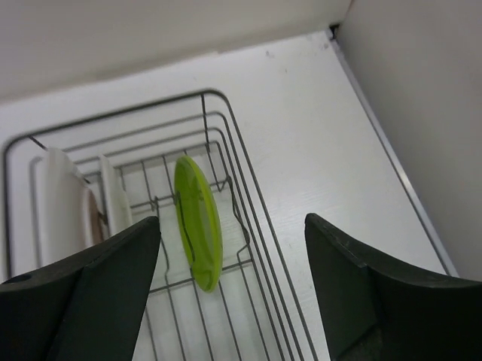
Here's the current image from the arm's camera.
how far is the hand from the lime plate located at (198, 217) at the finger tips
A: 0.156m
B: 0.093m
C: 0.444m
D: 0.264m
A
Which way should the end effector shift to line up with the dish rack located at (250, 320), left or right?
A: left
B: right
B
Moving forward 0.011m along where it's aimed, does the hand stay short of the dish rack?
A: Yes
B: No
A
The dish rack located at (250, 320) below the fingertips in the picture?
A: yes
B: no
A
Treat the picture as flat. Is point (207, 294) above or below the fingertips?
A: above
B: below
B
